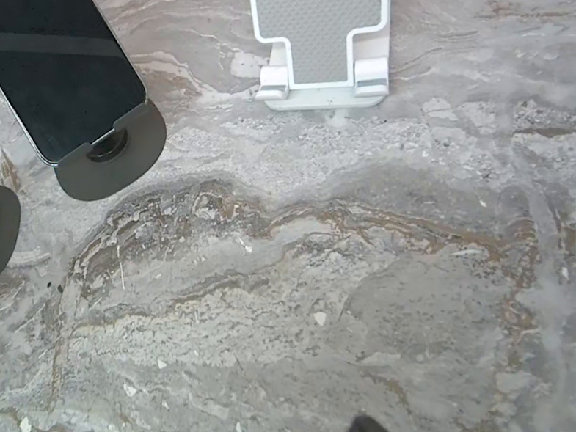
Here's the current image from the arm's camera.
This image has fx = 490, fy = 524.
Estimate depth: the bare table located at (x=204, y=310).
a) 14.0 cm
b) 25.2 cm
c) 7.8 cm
b)
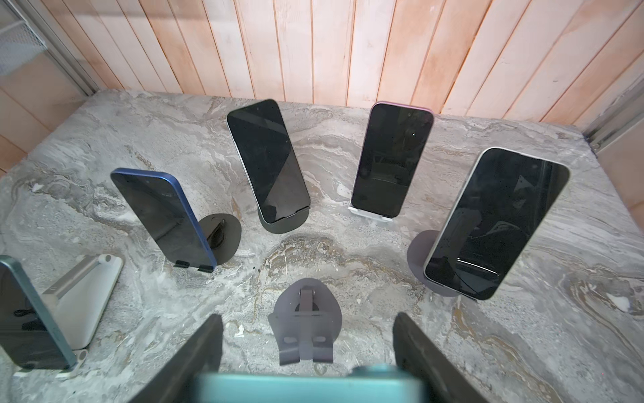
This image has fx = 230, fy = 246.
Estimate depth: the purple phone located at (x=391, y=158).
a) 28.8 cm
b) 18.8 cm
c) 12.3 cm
a)
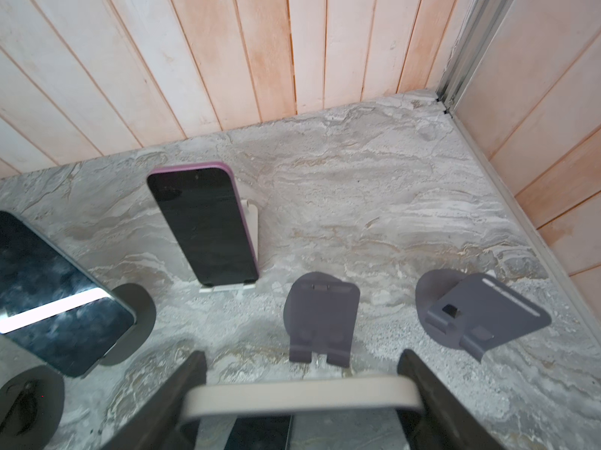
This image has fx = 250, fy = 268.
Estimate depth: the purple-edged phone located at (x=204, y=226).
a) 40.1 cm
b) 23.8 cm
b)
